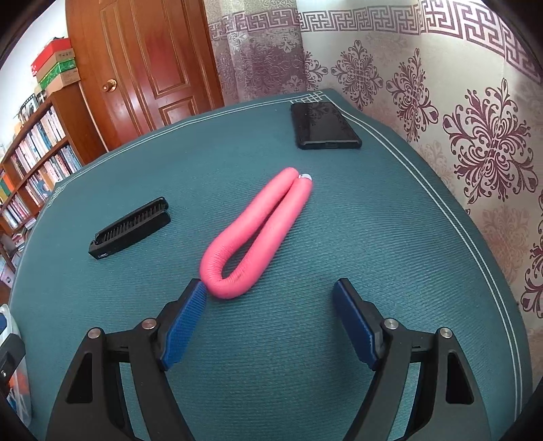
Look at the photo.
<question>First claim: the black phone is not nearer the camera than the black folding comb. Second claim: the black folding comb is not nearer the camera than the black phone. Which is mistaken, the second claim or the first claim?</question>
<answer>the second claim</answer>
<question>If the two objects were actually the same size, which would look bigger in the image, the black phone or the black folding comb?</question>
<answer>the black folding comb</answer>
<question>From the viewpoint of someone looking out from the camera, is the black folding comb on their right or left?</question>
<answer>left</answer>
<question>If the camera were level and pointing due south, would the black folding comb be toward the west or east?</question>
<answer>east</answer>
